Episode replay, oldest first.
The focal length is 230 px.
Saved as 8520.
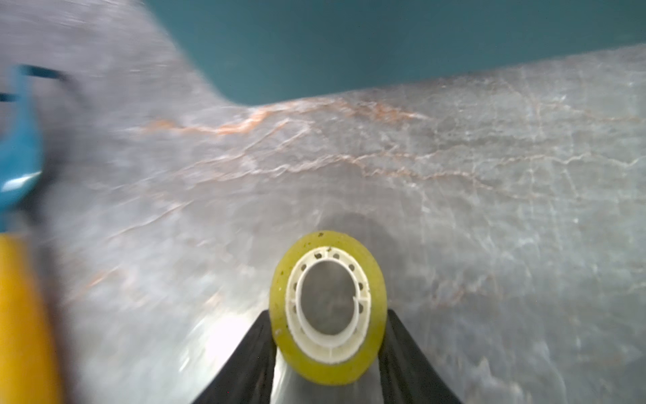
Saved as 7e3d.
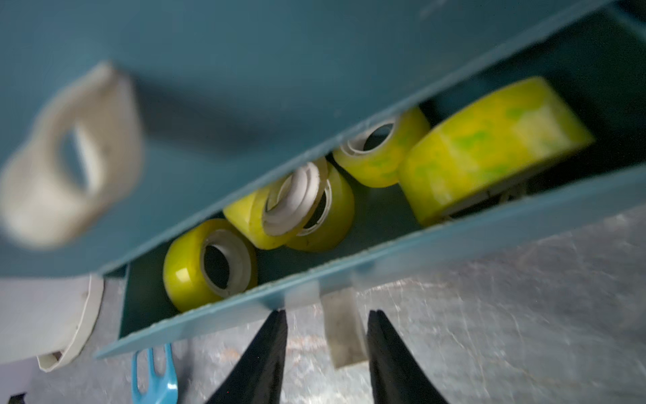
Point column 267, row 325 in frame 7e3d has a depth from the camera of 8.1cm.
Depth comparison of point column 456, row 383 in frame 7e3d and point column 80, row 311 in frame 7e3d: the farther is point column 80, row 311 in frame 7e3d.
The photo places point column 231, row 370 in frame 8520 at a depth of 6.3cm.
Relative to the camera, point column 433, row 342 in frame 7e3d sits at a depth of 15.7cm.
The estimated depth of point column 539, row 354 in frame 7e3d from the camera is 13.3cm.
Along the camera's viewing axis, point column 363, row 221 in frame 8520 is 11.5cm out.
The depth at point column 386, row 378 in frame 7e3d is 7.1cm.
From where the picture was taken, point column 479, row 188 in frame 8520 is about 11.3cm away.
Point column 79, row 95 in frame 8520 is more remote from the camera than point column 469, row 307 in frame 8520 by 5.2cm.
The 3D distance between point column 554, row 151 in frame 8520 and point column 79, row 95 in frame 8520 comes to 28.9cm.
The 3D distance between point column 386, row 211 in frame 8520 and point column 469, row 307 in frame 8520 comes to 5.3cm.
